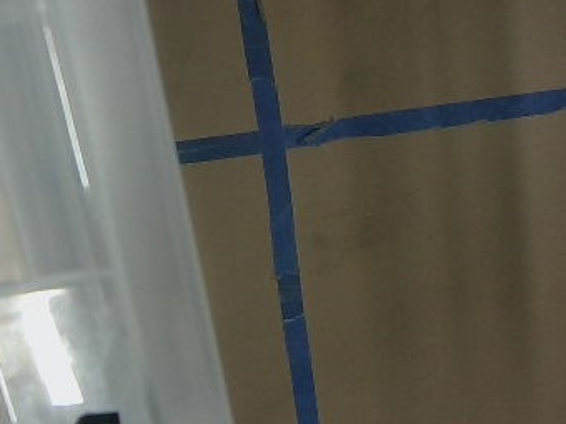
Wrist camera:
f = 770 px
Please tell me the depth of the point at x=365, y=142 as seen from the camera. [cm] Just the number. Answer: 31.8
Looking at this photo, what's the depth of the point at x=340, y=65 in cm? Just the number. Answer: 30.5
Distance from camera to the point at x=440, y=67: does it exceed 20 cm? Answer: Yes
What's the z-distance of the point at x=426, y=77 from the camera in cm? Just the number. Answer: 30.8
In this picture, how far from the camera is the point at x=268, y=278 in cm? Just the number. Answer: 34.0
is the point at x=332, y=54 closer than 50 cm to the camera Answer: Yes
